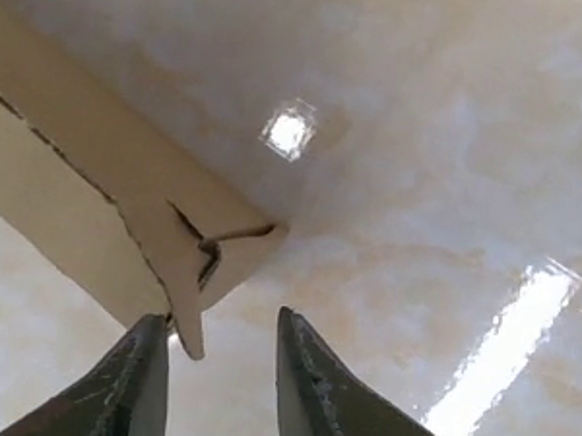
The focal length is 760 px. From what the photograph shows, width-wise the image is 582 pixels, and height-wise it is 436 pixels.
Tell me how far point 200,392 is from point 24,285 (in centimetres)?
9.4

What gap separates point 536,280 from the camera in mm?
308

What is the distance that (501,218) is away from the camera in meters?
0.308

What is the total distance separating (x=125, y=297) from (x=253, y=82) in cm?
15.3

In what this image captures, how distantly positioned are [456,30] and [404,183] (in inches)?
2.50

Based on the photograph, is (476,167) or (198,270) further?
(476,167)

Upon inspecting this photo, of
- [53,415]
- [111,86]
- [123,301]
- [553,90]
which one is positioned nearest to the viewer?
[53,415]

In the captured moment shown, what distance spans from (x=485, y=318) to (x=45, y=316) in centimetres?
19.2

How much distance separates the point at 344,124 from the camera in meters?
0.313

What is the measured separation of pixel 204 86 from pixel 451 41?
102mm

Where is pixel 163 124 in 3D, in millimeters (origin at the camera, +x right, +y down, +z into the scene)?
(-55, -40, 324)

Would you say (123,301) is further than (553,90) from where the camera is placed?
No

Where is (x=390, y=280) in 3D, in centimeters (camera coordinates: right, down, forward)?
(4.1, 2.5, 31.6)

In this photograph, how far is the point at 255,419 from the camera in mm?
329

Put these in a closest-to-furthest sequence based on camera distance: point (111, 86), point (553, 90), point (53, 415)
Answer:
point (53, 415) < point (553, 90) < point (111, 86)

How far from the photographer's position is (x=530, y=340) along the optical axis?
0.310 meters

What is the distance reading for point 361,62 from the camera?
1.018 ft

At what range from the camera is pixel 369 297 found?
318 millimetres

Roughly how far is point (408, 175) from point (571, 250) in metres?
0.070

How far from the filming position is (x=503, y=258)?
309 mm

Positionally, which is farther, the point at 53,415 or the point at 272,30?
the point at 272,30

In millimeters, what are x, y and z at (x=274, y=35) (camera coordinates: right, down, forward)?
(-7, -75, 314)

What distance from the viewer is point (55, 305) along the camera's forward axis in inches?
13.32
